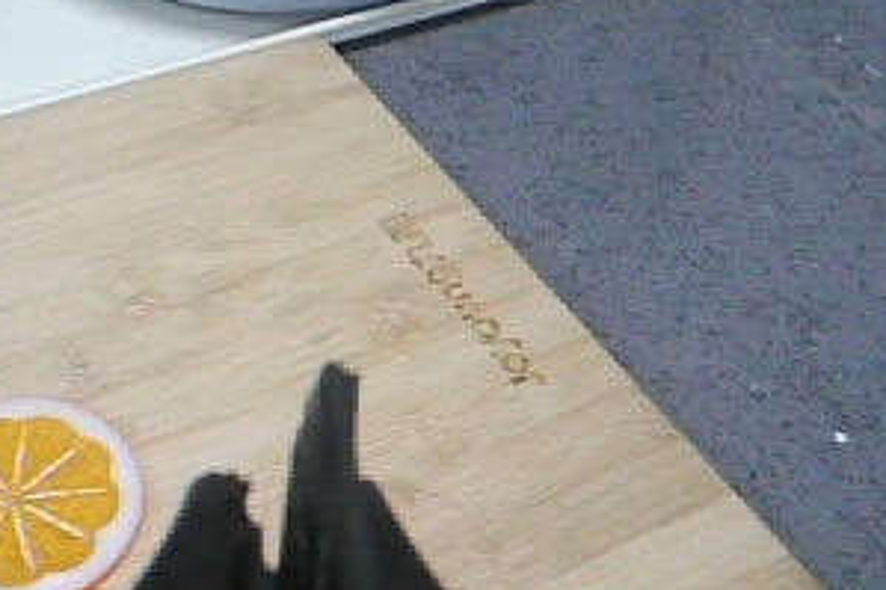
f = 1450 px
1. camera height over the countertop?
292 mm
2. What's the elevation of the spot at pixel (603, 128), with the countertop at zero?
0 mm
